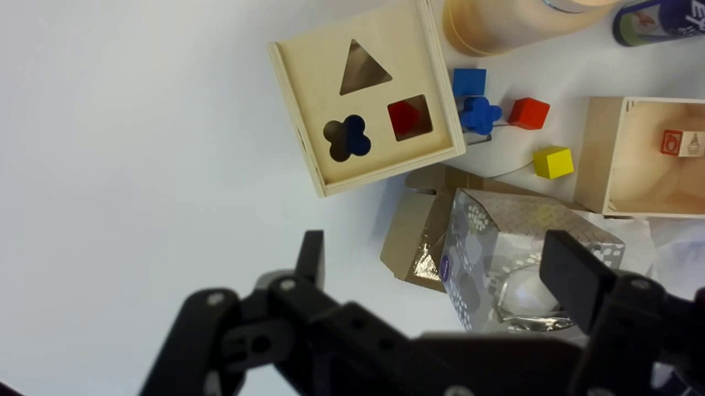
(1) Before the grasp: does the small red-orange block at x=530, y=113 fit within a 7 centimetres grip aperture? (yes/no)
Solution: yes
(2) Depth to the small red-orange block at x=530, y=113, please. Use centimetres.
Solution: 45.9
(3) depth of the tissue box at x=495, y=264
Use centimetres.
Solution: 32.3
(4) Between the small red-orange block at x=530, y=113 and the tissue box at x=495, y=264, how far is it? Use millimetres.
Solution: 221
